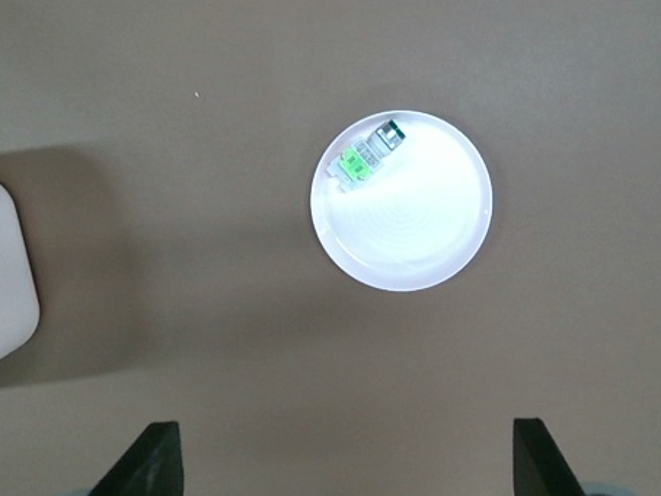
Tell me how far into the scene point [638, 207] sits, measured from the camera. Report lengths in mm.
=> Maybe 547 millimetres.
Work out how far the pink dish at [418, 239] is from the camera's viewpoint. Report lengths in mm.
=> The pink dish at [418, 239] sits about 582 millimetres away.
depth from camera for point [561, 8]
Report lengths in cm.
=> The depth is 52.6 centimetres.
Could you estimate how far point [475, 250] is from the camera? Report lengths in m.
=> Approximately 0.565 metres.
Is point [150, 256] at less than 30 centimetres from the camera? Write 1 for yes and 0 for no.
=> 0
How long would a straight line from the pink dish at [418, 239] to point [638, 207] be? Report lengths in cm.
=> Roughly 22.8 centimetres.
